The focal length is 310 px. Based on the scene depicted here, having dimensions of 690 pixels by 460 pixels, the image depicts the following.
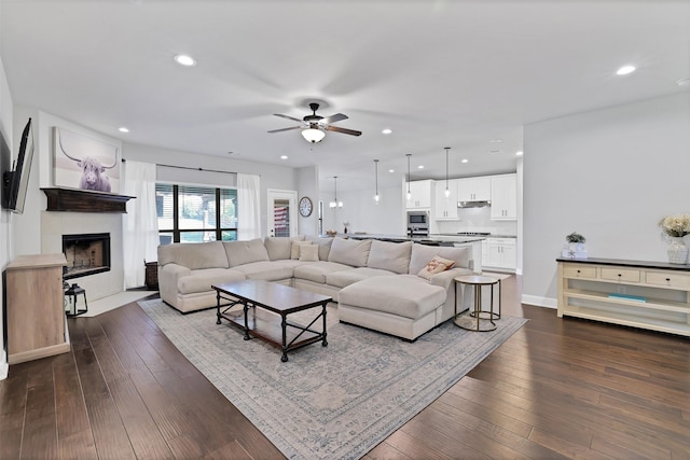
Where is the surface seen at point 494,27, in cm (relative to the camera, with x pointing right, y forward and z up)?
(106, 223, 145)

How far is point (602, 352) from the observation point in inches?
118

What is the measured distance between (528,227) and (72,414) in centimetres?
534

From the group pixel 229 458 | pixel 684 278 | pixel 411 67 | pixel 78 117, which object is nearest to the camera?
pixel 229 458

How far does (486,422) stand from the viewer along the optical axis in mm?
1974

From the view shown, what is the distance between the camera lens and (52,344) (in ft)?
9.73

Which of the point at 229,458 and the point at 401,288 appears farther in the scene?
the point at 401,288

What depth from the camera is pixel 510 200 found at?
7.75m

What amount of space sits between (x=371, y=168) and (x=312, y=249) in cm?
324

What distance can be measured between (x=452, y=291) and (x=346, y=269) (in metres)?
1.78

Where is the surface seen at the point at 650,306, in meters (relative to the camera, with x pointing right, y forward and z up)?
(3.44, 3.52, -0.86)

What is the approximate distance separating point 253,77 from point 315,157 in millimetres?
3858

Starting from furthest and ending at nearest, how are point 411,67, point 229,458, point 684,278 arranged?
point 684,278 → point 411,67 → point 229,458

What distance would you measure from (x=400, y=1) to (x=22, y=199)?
3894mm

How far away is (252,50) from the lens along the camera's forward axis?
2.53 metres

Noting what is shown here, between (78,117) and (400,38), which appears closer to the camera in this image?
(400,38)

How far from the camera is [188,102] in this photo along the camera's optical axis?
3.64m

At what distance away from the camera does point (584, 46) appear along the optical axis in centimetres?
248

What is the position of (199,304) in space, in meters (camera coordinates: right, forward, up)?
(-2.01, 4.33, -1.03)

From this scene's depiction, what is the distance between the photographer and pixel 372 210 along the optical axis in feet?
37.8

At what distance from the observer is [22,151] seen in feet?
8.72

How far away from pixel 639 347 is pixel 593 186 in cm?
201

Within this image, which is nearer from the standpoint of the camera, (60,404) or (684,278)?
(60,404)
